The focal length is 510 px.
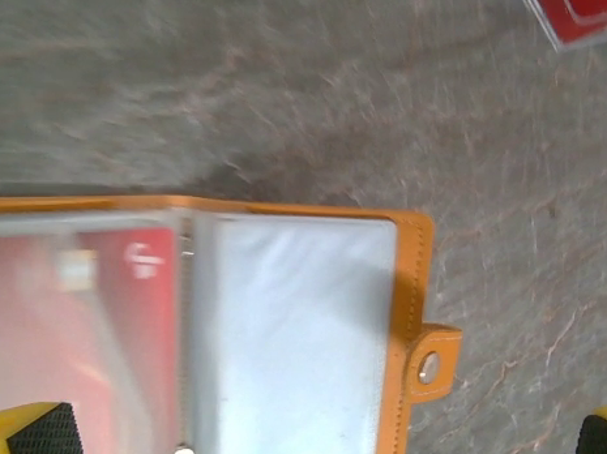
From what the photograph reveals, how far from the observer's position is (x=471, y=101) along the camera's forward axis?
23.1 centimetres

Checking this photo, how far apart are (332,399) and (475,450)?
16.2 centimetres

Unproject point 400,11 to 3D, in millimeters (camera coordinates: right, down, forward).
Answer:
(38, -84, 199)

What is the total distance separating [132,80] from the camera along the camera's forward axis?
0.15 meters

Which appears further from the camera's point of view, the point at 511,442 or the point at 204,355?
the point at 511,442

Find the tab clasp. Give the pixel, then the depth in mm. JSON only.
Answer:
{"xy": [432, 364], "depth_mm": 158}

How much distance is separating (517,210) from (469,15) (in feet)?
0.34

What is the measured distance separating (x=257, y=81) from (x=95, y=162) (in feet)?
0.19

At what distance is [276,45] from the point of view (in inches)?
6.78

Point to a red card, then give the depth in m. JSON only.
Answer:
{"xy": [54, 329], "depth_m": 0.138}

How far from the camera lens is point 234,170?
171 mm

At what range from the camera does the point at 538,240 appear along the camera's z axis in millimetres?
283

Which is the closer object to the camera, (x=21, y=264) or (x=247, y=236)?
(x=21, y=264)

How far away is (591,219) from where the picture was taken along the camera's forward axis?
1.030ft

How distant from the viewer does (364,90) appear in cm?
19.6

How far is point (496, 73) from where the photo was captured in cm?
23.8

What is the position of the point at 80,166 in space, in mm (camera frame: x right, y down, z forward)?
(-62, -17, 145)

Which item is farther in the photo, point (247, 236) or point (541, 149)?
point (541, 149)

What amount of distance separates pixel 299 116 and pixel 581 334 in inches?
10.43
